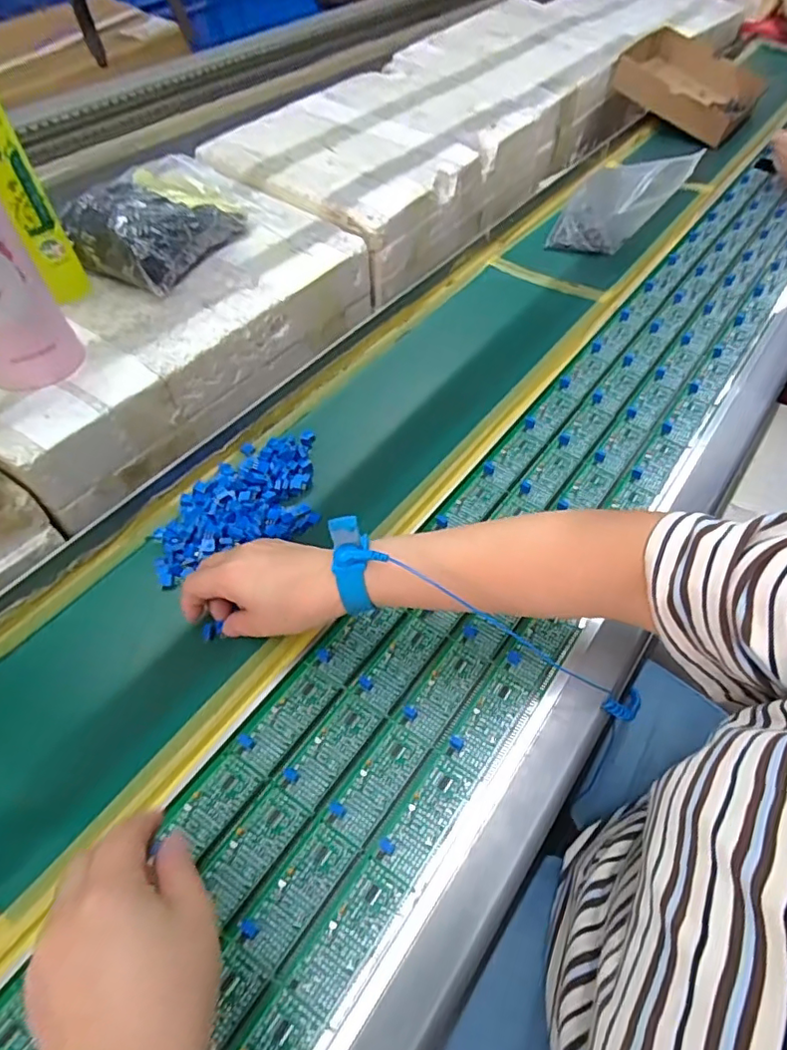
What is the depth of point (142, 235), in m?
0.57
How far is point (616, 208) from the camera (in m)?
0.67
